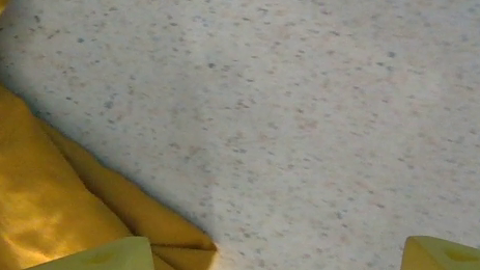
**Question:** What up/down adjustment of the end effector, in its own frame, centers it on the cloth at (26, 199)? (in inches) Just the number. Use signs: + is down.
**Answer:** 2.3

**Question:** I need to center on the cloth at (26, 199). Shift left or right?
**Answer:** left

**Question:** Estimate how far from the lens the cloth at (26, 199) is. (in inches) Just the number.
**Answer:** 7.8

